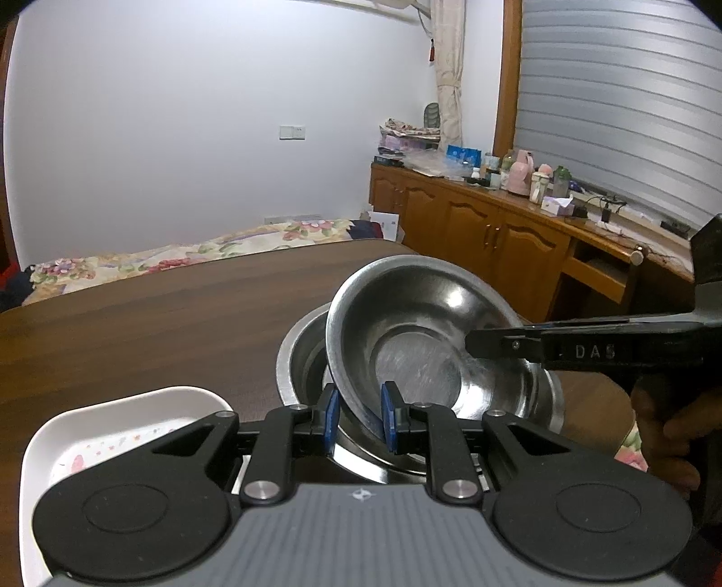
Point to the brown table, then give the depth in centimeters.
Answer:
(158, 316), 31.2 centimeters

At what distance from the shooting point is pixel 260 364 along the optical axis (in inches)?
10.64

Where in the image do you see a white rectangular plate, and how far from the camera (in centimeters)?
(136, 416), 17.3 centimeters

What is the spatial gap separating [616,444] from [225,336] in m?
0.361

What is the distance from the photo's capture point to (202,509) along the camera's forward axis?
50mm

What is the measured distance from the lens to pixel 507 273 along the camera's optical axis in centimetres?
141.2

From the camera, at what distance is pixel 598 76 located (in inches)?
41.85

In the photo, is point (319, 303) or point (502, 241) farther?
point (502, 241)

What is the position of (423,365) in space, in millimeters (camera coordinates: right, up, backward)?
(38, -32, -208)

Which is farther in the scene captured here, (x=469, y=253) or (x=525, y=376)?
(x=469, y=253)

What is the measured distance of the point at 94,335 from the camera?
0.269 meters

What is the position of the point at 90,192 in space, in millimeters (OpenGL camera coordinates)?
(-1635, 731, -1416)

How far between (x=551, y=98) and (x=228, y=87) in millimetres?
1872

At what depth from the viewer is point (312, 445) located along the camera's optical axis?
9.9 cm

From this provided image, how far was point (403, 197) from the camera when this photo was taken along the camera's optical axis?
2.029 m

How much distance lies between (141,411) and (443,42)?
2447 millimetres

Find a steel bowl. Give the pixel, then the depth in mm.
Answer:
(415,316), 221 mm

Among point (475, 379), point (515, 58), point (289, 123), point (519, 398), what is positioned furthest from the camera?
point (289, 123)

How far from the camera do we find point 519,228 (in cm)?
131.2

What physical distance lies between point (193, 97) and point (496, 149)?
1.842 metres
